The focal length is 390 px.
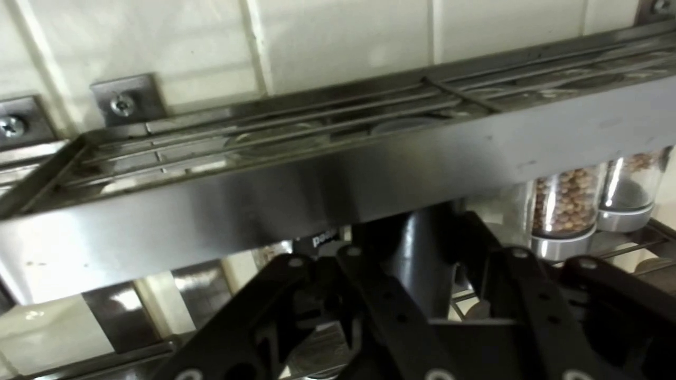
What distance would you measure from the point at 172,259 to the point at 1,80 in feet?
0.375

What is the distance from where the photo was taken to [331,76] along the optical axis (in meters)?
0.178

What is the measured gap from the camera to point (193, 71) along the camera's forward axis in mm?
164

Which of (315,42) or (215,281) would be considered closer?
(315,42)

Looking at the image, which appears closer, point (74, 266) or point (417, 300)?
point (74, 266)

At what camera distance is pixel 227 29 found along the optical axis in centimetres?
16.0

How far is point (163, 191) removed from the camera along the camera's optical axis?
0.322ft

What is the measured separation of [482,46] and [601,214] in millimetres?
107

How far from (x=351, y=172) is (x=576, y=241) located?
143 mm

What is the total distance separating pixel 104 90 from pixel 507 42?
7.26 inches

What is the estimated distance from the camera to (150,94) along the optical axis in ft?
0.530

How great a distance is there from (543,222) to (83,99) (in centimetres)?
21.2

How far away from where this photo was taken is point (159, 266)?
0.345 feet

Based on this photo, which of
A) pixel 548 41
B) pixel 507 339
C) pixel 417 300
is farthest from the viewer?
pixel 548 41

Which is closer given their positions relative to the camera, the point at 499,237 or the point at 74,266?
the point at 74,266

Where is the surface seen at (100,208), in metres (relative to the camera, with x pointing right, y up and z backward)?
(-0.060, -0.004, -0.096)

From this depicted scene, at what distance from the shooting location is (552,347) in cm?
7.6

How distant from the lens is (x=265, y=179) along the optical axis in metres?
0.103

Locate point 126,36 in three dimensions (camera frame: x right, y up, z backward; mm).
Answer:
(-84, 61, -153)

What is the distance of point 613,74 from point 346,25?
11.1cm

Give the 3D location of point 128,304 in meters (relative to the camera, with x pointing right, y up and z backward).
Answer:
(-0.112, -0.060, -0.205)

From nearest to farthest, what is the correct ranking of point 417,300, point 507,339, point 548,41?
point 507,339
point 417,300
point 548,41

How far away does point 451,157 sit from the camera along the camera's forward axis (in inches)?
4.44
